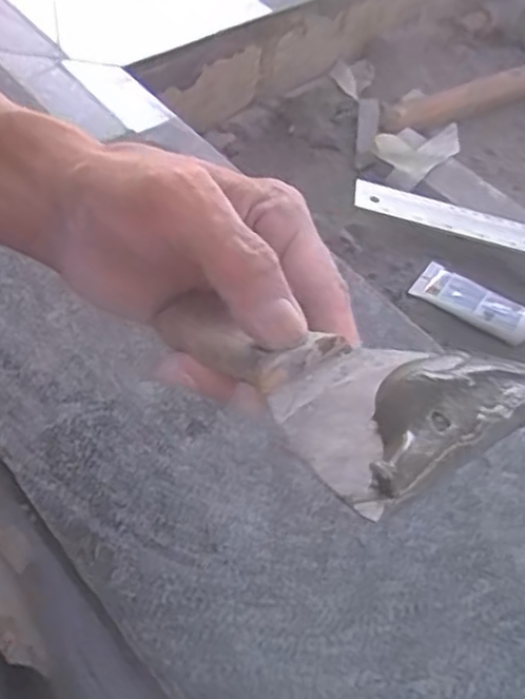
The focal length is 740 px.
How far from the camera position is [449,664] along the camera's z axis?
310 mm

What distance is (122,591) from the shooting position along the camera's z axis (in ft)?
1.030

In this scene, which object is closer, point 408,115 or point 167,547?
point 167,547

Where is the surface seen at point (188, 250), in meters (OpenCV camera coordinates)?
(-0.025, -0.033, 0.249)

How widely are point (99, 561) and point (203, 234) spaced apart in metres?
0.159

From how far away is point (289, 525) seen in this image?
0.340 meters

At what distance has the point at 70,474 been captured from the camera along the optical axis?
34.4cm

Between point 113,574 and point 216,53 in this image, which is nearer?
point 113,574

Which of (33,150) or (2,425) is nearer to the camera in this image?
(33,150)

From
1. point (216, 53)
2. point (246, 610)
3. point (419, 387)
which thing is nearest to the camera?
point (419, 387)

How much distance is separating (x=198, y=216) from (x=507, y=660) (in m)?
0.224

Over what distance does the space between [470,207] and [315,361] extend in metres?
0.406

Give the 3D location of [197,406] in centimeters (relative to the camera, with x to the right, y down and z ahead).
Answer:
(-3.3, 2.9, 37.4)

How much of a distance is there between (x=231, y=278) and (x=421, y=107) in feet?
1.684

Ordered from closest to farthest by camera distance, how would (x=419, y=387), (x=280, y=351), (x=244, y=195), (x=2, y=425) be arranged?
(x=419, y=387), (x=280, y=351), (x=244, y=195), (x=2, y=425)

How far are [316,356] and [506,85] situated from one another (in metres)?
0.584

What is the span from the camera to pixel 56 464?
0.346 metres

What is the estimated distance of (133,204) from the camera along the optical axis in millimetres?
257

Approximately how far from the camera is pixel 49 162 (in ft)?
0.963

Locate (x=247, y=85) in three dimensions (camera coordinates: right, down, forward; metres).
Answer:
(-0.015, -0.249, 0.701)

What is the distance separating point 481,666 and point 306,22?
58.6 centimetres

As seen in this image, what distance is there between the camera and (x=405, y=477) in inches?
6.92

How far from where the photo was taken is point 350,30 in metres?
0.819
